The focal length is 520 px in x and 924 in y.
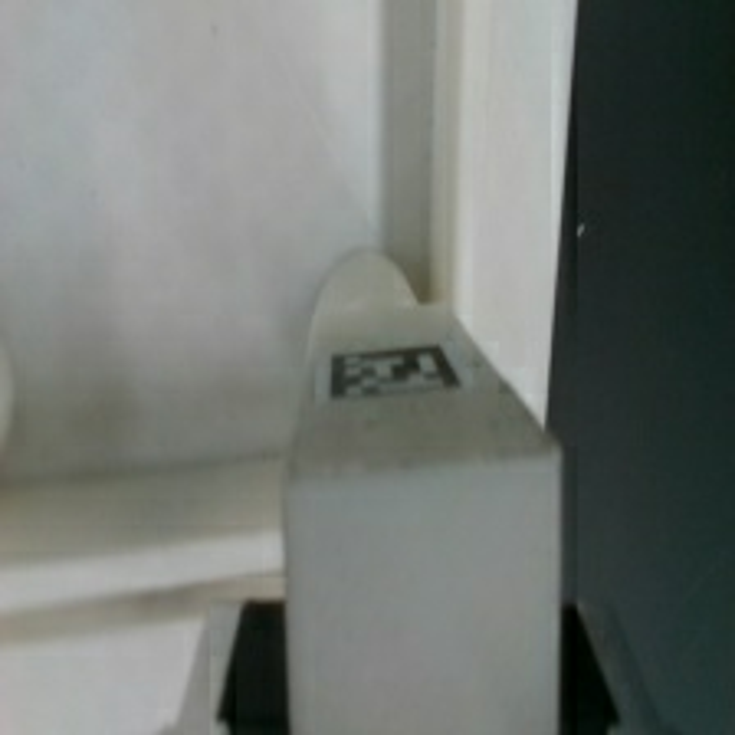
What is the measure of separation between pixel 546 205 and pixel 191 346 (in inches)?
3.94

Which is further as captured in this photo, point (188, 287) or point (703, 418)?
point (703, 418)

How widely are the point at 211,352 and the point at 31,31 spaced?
0.208 feet

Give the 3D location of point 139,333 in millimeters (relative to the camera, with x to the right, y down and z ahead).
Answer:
(-67, -5, 148)

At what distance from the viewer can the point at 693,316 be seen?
0.174 m

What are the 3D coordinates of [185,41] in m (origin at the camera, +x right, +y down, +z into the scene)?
(-0.049, -0.047, 0.135)

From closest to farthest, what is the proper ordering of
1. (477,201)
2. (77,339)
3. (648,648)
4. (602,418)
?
1. (477,201)
2. (77,339)
3. (602,418)
4. (648,648)

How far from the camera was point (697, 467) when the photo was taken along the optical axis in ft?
0.612

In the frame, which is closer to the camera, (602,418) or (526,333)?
(526,333)

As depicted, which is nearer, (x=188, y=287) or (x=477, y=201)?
(x=477, y=201)

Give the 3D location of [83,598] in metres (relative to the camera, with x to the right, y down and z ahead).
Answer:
(-0.075, 0.034, 0.134)

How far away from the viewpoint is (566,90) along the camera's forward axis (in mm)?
124

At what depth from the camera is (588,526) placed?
0.185 metres

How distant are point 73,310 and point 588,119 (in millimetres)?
152

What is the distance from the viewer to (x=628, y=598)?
194 mm

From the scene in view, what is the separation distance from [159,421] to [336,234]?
61 mm

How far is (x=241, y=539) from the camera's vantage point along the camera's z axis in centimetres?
13.8

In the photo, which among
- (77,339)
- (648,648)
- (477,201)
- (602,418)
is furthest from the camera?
(648,648)

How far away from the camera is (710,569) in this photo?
0.645 feet

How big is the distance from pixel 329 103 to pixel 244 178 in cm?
2.6

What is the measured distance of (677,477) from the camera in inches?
7.33

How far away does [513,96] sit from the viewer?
0.122 m

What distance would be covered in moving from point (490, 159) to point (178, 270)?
0.087m
